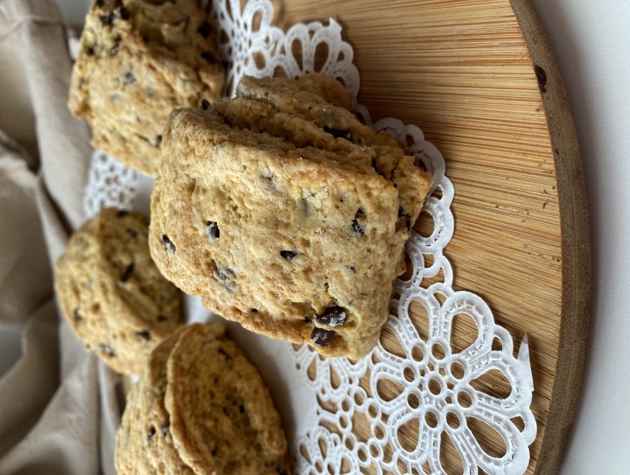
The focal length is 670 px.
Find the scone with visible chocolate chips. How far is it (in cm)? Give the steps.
Position in the image: (286, 214)
Edge pixels: (168, 120), (388, 299)
Size in the image = √((388 − 168)² + (299 − 120)²) = 284 px
Actual size ≈ 6.7 cm
Depth = focal length × actual size / size in the image = 670 × 6.7 / 284 = 15.8 cm
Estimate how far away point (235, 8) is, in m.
0.203
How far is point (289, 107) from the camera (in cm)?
16.1
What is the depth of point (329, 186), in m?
0.150
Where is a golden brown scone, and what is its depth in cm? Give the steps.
Position in the image: (116, 291)
Edge pixels: (96, 217), (139, 373)
Size in the image = √((139 − 96)² + (373 − 217)²) = 162 px
Actual size ≈ 5.7 cm
Depth = focal length × actual size / size in the image = 670 × 5.7 / 162 = 23.6 cm
